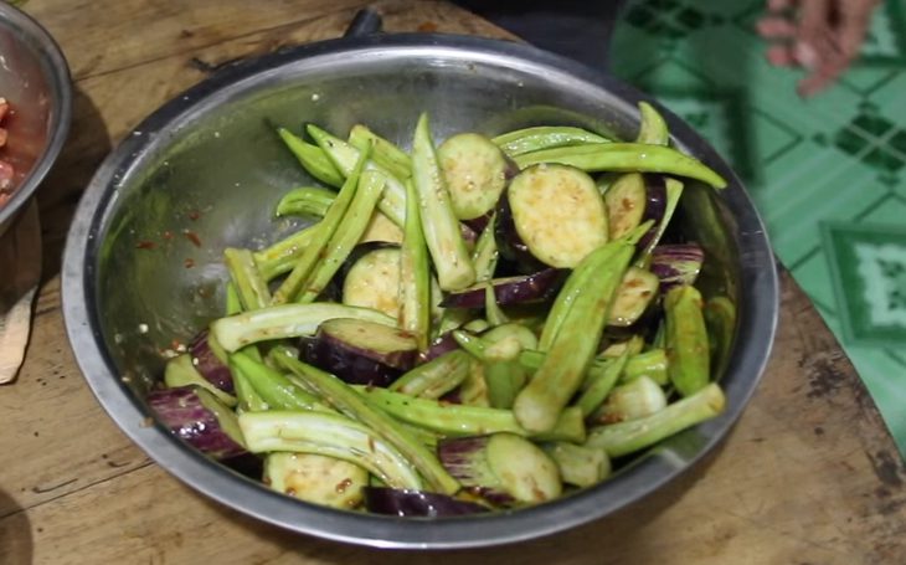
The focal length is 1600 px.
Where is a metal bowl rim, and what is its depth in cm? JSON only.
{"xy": [345, 520], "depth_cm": 75.1}
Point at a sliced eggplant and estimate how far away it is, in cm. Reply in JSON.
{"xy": [417, 503], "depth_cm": 78.4}
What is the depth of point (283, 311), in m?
0.876
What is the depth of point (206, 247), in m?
0.972
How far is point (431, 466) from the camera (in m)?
0.810
